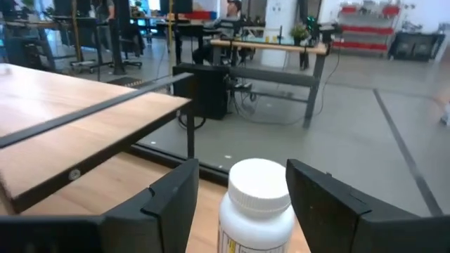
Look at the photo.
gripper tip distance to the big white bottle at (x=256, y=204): 0.069 m
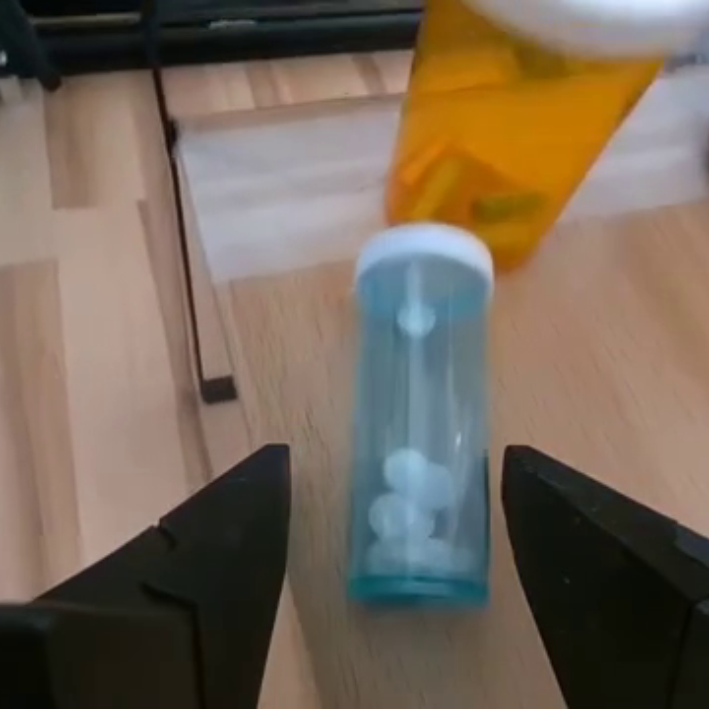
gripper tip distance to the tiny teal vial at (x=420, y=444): 0.007 m
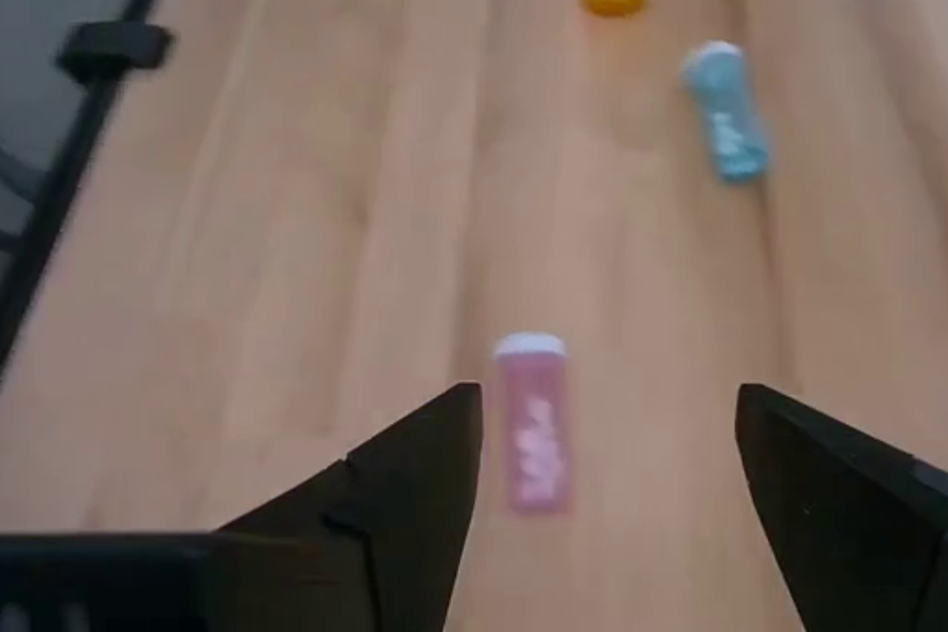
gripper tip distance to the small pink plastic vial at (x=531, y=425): 0.129 m
